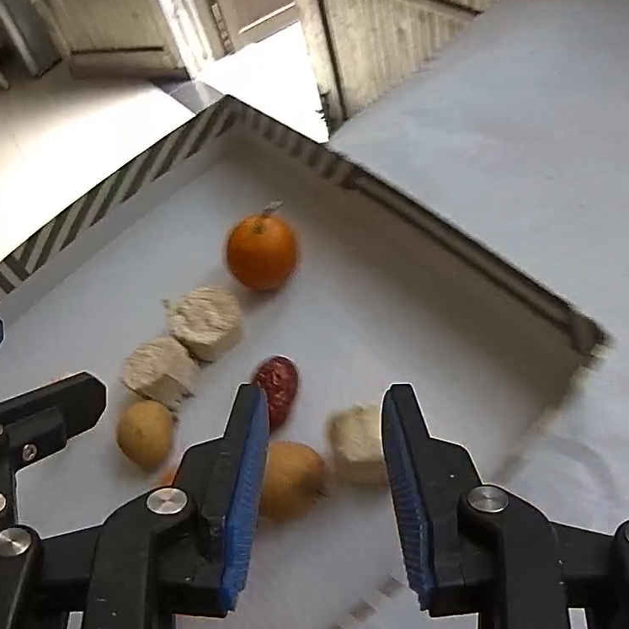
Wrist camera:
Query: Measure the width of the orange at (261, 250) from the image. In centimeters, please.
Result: 3.2
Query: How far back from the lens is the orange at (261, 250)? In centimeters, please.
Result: 21.0
